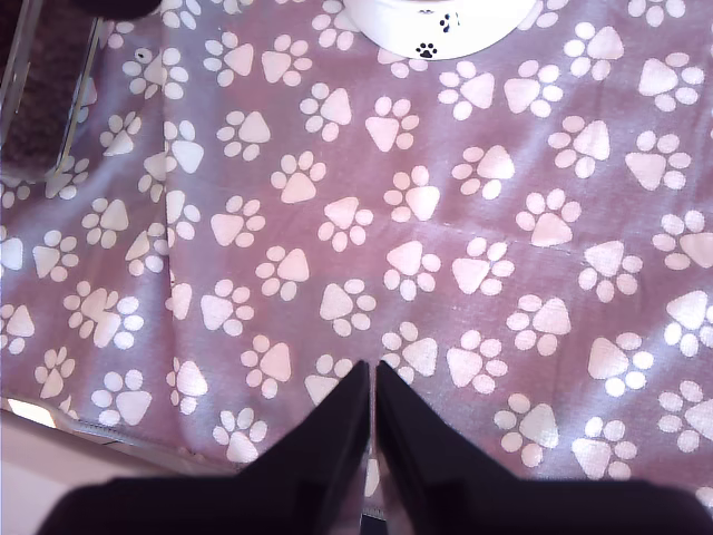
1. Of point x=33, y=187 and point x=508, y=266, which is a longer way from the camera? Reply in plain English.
Point x=33, y=187, I'd say.
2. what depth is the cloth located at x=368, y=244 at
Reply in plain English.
It's about 11.3 inches away.
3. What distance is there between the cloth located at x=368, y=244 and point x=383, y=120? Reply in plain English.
I get 2.9 inches.
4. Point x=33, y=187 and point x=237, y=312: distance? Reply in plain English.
Somewhere around 6.3 inches.
